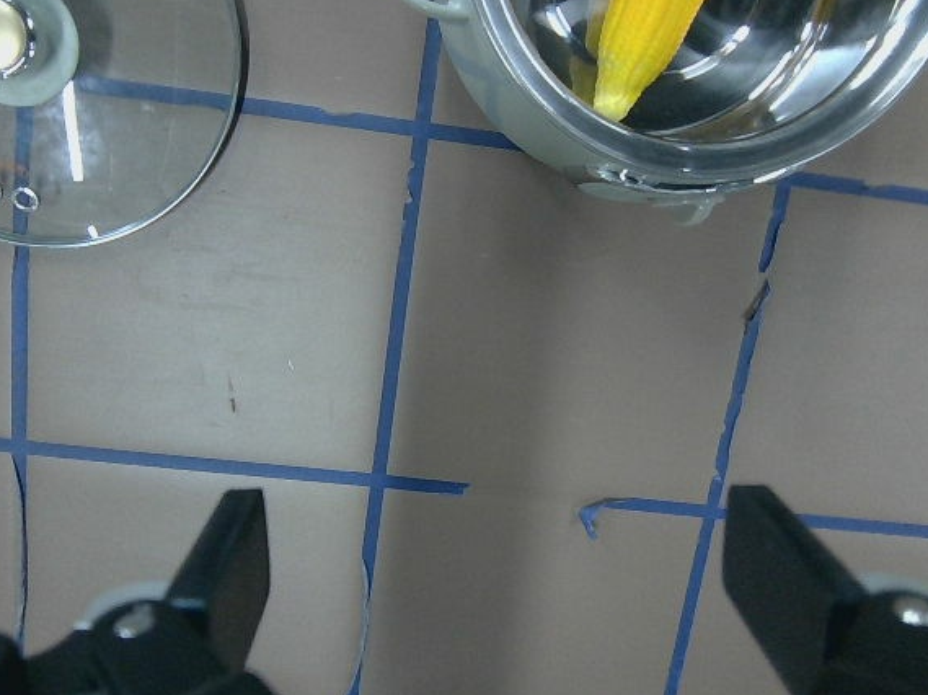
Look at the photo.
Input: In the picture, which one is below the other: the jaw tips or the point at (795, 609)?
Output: The point at (795, 609).
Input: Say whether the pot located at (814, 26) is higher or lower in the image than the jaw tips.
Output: Higher.
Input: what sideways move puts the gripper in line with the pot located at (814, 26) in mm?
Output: 175 mm right.
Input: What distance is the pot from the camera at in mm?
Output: 390 mm.
